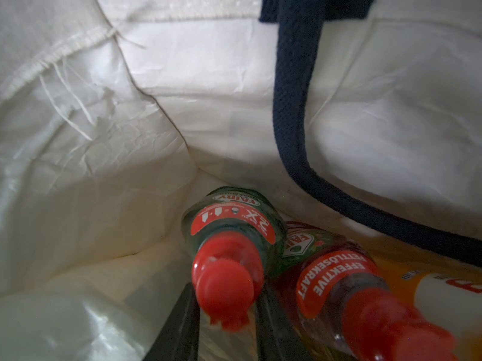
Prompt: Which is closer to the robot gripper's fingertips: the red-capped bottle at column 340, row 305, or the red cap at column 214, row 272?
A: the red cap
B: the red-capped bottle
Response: A

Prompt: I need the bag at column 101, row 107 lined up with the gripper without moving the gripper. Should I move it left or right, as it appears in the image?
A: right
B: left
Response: A

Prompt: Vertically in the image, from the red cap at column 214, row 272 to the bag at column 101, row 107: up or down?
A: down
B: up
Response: B

